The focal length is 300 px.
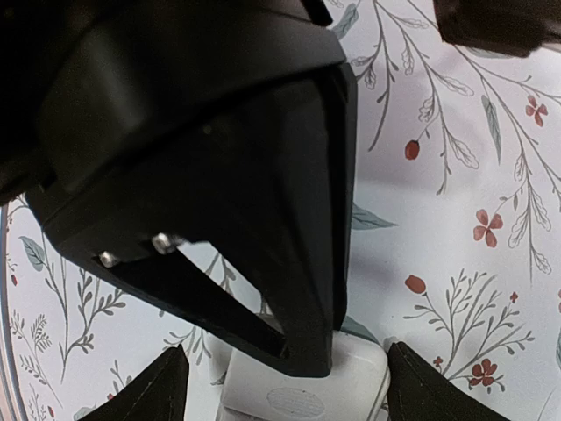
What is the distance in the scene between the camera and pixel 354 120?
0.239ft

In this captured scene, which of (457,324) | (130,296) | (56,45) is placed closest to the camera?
(56,45)

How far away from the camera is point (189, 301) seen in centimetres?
6.8

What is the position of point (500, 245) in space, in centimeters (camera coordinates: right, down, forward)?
(8.4, 1.4, 9.3)

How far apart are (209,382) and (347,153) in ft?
0.334

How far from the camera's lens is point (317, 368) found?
0.072 metres

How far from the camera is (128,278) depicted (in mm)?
60

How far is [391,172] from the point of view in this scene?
0.105 meters

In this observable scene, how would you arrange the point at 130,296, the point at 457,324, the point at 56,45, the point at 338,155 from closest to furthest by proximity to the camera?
the point at 56,45 < the point at 338,155 < the point at 457,324 < the point at 130,296

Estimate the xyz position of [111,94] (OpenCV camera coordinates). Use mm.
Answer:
(-15, -10, 21)

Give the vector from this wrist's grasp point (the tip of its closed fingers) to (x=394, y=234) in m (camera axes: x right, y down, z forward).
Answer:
(0.039, -0.044, 0.008)

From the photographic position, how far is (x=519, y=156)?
9.5 centimetres

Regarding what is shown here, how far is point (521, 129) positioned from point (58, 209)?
0.506 feet

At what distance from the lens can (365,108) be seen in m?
0.109

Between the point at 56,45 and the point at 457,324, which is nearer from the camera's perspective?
the point at 56,45

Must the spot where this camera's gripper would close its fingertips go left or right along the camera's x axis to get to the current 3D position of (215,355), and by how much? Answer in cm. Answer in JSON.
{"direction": "left", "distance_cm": 2.8}

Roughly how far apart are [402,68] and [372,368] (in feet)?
0.374

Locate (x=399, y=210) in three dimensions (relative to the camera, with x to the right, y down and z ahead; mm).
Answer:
(42, 0, 102)

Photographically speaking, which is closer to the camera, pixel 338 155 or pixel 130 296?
pixel 338 155

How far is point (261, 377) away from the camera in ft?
0.287

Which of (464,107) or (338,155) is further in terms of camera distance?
(464,107)

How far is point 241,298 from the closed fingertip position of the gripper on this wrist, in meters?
0.029

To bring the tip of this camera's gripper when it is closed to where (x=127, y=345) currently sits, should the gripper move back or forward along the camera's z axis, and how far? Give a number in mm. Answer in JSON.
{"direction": "forward", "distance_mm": 21}

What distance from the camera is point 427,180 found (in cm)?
10.2

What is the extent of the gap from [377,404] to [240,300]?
62 millimetres

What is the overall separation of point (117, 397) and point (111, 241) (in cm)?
4.9

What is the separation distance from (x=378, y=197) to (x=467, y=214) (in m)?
0.036
